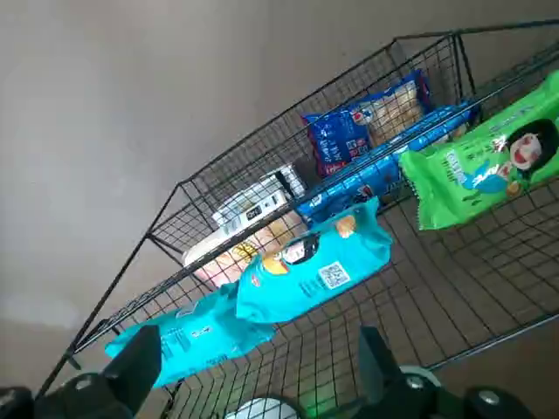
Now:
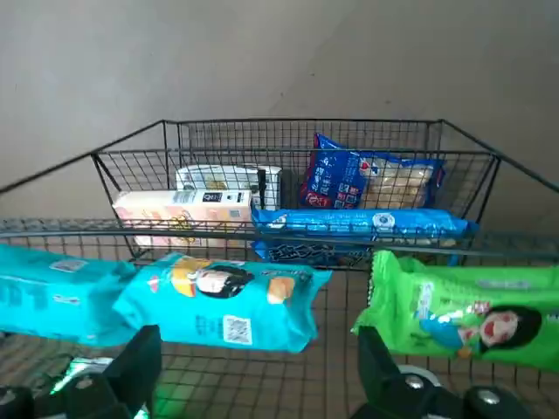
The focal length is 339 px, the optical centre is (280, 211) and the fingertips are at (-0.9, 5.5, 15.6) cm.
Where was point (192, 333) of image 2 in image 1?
[304, 299]
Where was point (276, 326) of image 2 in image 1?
[359, 252]
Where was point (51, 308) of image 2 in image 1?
[194, 344]
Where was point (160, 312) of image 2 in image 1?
[271, 299]
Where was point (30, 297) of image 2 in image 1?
[176, 344]
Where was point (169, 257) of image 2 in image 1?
[254, 258]
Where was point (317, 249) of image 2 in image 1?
[358, 197]
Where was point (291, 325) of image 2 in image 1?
[369, 243]
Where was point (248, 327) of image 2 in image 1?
[340, 267]
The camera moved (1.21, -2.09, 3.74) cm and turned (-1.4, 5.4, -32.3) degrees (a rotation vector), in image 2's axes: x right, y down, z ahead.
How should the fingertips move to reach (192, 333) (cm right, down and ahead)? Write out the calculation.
Same point in image 1: (304, 299)
Lens distortion: small
Without the rotation = (304, 299) rotated by (1.4, -5.4, 32.3) degrees = (225, 281)
Disparity in y = 281 − 333 = -52 px
Pixels from centre = 281 − 211 = 70 px
Depth = (focal length × move down − pixels from centre × move ahead) / disparity = (339 × (-2.09) − 70 × 3.74) / (-52) = (-708.51 − 261.8) / (-52) = -970.31 / (-52) = 18.7 cm
Right of the camera = (x − centre x) × depth / focal length = (192 − 280) × 18.7 / 339 = -4.9 cm
Down from the camera = (y − centre y) × depth / focal length = (333 − 211) × 18.7 / 339 = 6.7 cm
From the fingertips = (right, down, depth) − fingertips = (-4.9, 6.7, 18.7) − (-0.9, 5.5, 15.6) = (-4.0, 1.2, 3.1) cm
If I closed now, would that point be between the fingertips? no
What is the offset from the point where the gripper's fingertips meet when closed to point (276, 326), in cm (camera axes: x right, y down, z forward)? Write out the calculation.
Same point in image 1: (359, 252)
Lens distortion: small
Without the rotation = (359, 252) rotated by (1.4, -5.4, 32.3) degrees = (296, 270)
Disparity in y = 270 − 326 = -56 px
Pixels from centre = 270 − 211 = 59 px
Depth = (focal length × move down − pixels from centre × move ahead) / disparity = (339 × (-2.09) − 59 × 3.74) / (-56) = (-708.51 − 220.66) / (-56) = -929.17 / (-56) = 16.6 cm
Right of the camera = (x − centre x) × depth / focal length = (276 − 280) × 16.6 / 339 = -0.2 cm
Down from the camera = (y − centre y) × depth / focal length = (326 − 211) × 16.6 / 339 = 5.6 cm
From the fingertips = (right, down, depth) − fingertips = (-0.2, 5.6, 16.6) − (-0.9, 5.5, 15.6) = (0.7, 0.1, 1.0) cm
If I closed now, would that point be between the fingertips? maybe
